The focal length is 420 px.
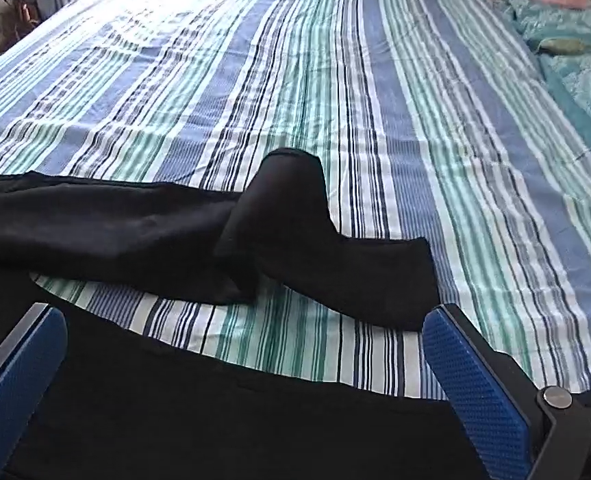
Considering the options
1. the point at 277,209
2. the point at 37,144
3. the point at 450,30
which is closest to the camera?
the point at 277,209

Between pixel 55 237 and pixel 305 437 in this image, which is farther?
pixel 55 237

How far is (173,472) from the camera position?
26.9 cm

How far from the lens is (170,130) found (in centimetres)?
59.5

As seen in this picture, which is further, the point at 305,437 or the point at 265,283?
the point at 265,283

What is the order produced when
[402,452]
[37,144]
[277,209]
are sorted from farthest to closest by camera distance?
[37,144] → [277,209] → [402,452]

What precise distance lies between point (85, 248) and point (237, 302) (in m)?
0.160

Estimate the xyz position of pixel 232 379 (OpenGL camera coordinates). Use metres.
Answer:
(-0.048, -0.114, -0.327)

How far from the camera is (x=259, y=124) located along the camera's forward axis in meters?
0.612

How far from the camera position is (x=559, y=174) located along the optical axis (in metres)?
0.538

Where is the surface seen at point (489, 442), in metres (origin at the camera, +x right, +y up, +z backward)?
(0.046, -0.047, -0.082)

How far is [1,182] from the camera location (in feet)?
1.614

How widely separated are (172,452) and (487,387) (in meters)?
0.266

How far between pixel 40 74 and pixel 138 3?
0.487m

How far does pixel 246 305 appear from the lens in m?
0.383

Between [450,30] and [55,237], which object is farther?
[450,30]

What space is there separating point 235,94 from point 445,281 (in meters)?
0.457

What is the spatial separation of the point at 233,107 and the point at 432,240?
1.237 feet

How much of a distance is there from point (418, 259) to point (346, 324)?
0.107 meters

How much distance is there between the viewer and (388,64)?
2.535 feet

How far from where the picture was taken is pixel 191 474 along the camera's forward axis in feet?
0.883

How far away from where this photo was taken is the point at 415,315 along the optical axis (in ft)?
1.228

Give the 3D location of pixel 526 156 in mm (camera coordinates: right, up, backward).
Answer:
(361, 115, -571)
